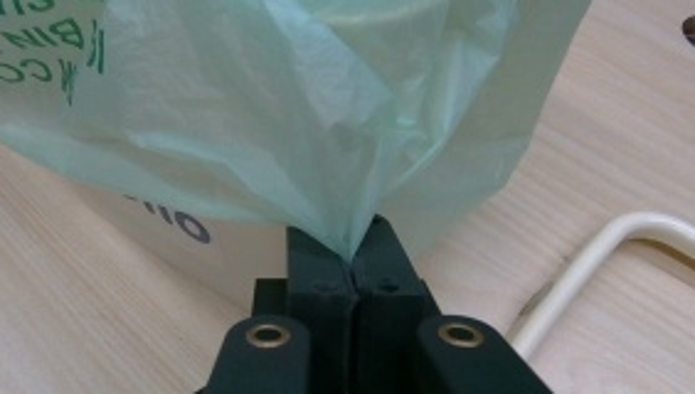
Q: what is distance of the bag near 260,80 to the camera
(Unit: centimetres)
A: 9 centimetres
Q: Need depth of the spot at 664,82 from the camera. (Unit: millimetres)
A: 327 millimetres
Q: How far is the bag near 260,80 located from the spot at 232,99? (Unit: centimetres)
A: 1 centimetre
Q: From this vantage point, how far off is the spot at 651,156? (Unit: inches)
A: 11 inches
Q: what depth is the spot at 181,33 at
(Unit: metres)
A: 0.10 metres
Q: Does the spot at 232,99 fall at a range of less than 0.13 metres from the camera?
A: yes
